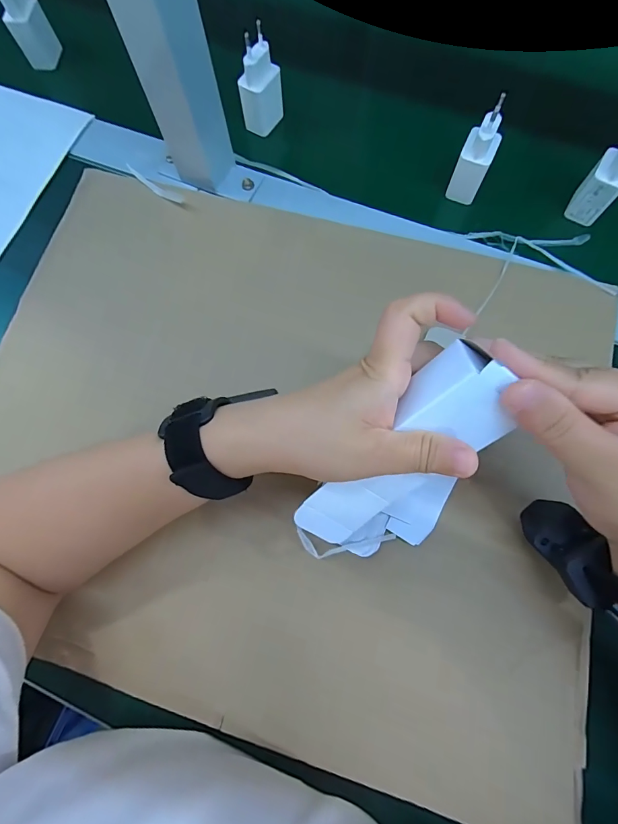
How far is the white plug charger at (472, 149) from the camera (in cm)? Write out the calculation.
Edge pixels: (504, 92), (457, 203)
Actual size ≈ 10.7 cm
Apparent size = sqrt((504 - 457)^2 + (203 - 92)^2) = 121 px
Focal length ≈ 380 px
Distance = focal length * actual size / apparent size = 380 * 10.7 / 121 = 33.6 cm
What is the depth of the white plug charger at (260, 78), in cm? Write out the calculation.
Edge pixels: (257, 19), (266, 137)
Actual size ≈ 11.4 cm
Apparent size = sqrt((266 - 257)^2 + (137 - 19)^2) = 118 px
Distance = focal length * actual size / apparent size = 380 * 11.4 / 118 = 36.7 cm
